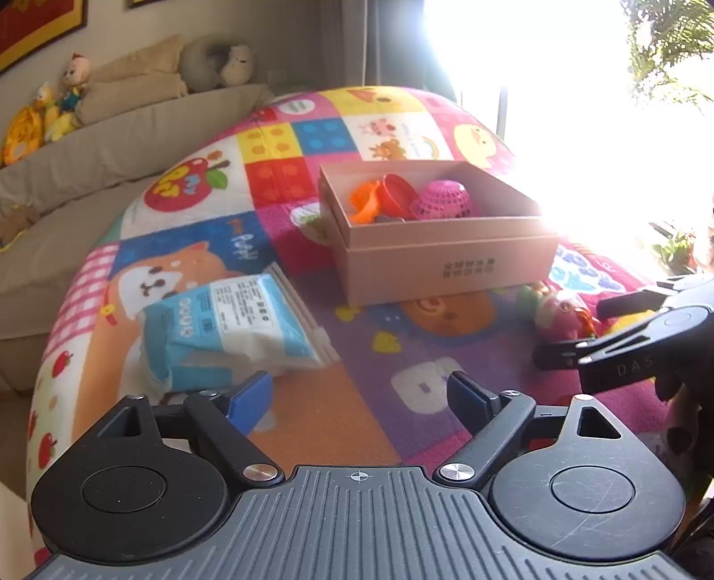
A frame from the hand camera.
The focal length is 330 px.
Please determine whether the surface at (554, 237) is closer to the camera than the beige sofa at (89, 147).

yes

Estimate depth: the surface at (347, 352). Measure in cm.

22.6 centimetres from the camera.

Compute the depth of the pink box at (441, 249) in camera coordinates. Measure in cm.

It's 24.6 centimetres away.

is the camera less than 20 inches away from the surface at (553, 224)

yes

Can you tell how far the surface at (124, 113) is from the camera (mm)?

The camera is 872 millimetres from the surface at (124, 113).

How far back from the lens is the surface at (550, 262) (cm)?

Approximately 28.1 centimetres.

